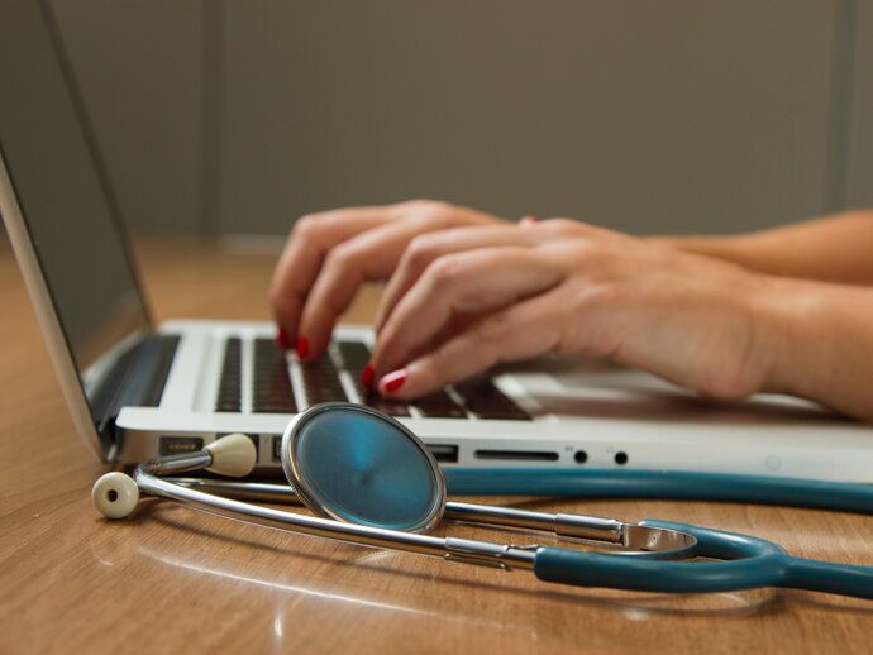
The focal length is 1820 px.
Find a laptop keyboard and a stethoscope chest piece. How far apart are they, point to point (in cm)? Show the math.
Laptop keyboard: at (332, 386), depth ≈ 65.6 cm
Stethoscope chest piece: at (362, 469), depth ≈ 47.7 cm
Offset in the image plane ≈ 2.4 cm
Depth offset = 65.6 - 47.7 = 17.9 cm
Straight-line distance = √(offset in the image plane² + depth offset²) = √(2.4² + 17.9²) = 18.1 cm
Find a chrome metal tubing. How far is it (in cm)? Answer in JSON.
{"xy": [494, 516], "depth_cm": 48.3}
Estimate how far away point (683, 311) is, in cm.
62.6
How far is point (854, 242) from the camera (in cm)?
87.3
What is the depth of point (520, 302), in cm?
63.5
